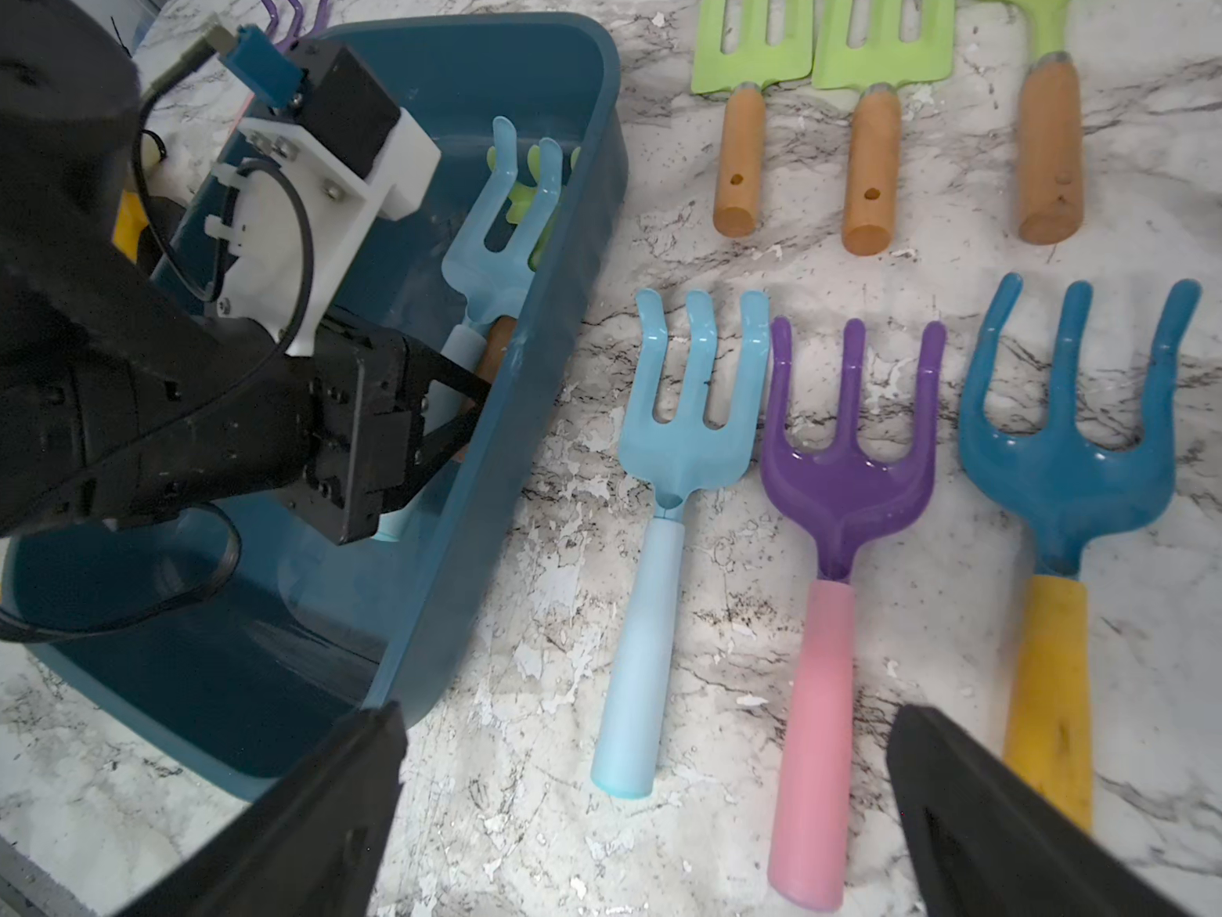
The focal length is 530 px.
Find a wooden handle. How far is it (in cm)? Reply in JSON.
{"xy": [1053, 207], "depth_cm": 22.1}
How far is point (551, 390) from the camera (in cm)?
26.0
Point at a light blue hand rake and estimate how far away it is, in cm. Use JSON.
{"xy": [687, 458], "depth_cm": 24.7}
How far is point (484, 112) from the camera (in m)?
0.329
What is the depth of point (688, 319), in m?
0.279
